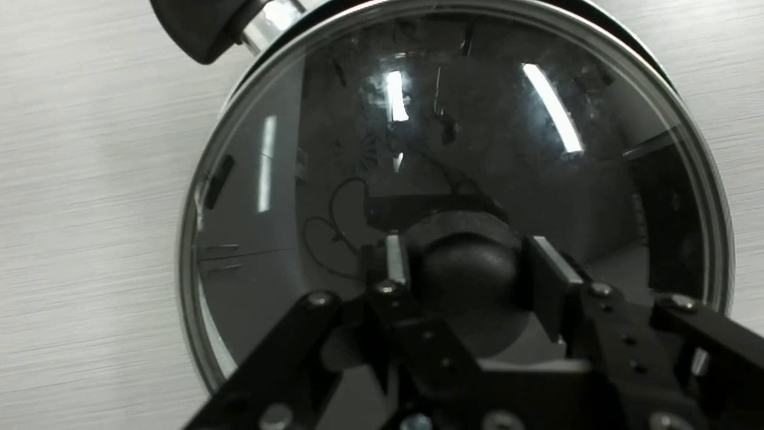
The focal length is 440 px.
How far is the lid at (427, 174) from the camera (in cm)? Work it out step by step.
True span ≈ 22.7 cm
Endpoints: (186, 211), (697, 133)
Span in pixels = √((697 − 186)² + (211 − 133)²) = 517 px
Depth = focal length × true span / span in pixels = 440 × 22.7 / 517 = 19.3 cm
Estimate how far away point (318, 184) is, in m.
0.20
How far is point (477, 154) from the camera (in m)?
0.19
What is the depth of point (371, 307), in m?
0.12
